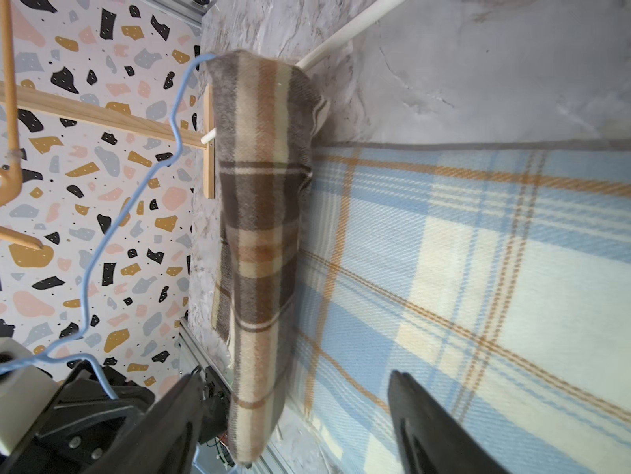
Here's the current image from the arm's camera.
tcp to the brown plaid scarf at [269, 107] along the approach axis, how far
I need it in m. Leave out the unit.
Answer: 0.17
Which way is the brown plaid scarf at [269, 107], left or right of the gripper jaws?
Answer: left
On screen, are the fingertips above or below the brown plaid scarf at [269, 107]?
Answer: below
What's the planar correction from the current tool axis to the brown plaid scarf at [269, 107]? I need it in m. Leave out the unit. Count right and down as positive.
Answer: [-0.02, -0.08]
